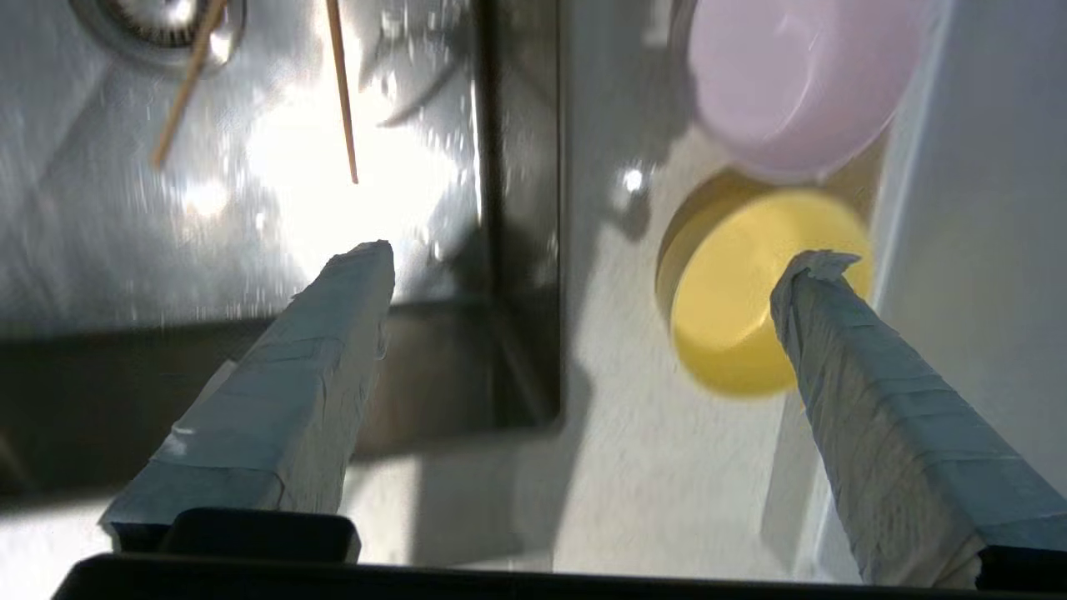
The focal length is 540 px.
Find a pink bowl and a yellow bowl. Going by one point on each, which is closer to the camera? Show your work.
Pink bowl: pixel (791, 76), depth ≈ 28.7 cm
Yellow bowl: pixel (742, 292), depth ≈ 32.7 cm
Comparison: 28.7 < 32.7
Answer: pink bowl
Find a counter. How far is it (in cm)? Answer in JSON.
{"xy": [633, 466], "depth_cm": 37.0}
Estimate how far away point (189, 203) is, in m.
0.445
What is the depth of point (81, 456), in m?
0.346
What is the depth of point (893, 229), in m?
0.299
